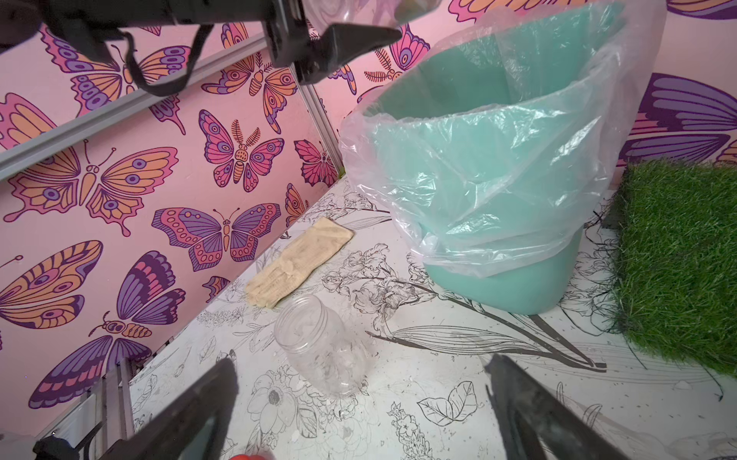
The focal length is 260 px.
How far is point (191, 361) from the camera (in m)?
0.492
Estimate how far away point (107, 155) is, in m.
0.504
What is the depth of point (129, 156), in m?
0.526
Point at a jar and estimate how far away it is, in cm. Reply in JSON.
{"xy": [326, 352], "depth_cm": 29.0}
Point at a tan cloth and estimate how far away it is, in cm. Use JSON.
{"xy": [321, 242], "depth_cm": 59.8}
